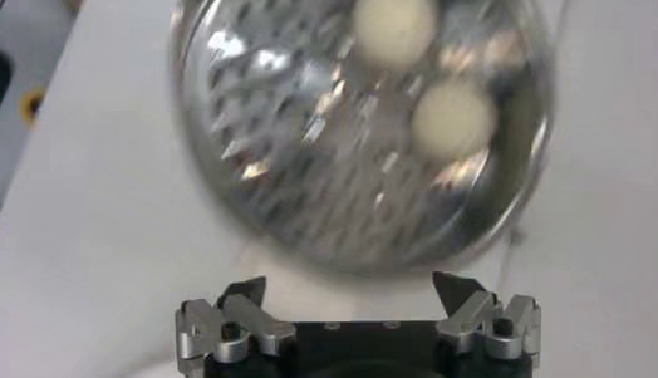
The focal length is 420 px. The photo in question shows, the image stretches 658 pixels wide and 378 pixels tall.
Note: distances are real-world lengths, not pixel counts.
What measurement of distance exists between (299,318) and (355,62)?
0.22 metres

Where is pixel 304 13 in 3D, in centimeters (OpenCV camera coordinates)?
(-2.1, -15.1, 35.5)

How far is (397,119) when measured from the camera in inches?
14.65

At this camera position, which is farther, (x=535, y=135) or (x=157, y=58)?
(x=157, y=58)

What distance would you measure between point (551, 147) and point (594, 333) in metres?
0.26

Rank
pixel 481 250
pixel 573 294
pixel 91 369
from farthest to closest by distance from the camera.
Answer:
pixel 573 294 → pixel 91 369 → pixel 481 250

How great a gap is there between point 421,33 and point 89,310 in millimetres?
423

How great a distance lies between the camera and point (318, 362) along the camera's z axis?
145 mm

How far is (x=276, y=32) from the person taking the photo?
346mm

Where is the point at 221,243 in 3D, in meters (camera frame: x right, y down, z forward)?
(-0.122, 0.061, 0.471)

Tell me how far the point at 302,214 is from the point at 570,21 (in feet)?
1.78

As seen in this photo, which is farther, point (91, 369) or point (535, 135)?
point (91, 369)

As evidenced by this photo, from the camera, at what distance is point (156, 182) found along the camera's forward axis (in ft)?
1.49

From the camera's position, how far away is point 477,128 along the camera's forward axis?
34.3 cm

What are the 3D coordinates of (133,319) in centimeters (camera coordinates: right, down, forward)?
(-20.9, 13.9, 44.2)

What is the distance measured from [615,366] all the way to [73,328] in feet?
2.21

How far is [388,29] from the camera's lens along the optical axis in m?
0.33

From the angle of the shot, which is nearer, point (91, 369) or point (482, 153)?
point (482, 153)

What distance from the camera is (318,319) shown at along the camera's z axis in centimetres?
30.0

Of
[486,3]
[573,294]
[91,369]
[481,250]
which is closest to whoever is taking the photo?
[481,250]

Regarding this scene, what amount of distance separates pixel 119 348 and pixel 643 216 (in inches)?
27.81

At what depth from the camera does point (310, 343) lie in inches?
6.12

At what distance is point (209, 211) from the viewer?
1.537 ft
